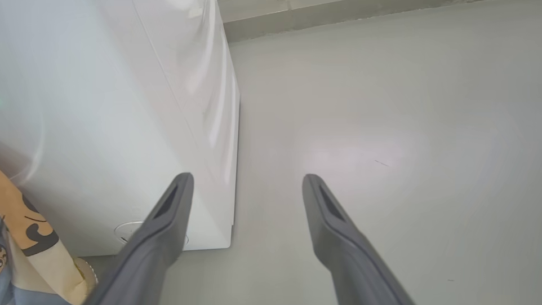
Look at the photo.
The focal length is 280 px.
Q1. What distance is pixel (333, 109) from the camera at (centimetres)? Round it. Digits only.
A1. 66

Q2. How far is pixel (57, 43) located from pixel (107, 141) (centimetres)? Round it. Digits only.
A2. 10

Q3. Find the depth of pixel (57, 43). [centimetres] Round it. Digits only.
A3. 17

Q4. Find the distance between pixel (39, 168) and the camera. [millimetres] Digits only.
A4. 267

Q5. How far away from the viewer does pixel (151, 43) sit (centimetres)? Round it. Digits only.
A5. 23

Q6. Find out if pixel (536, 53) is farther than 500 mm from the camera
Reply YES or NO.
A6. YES

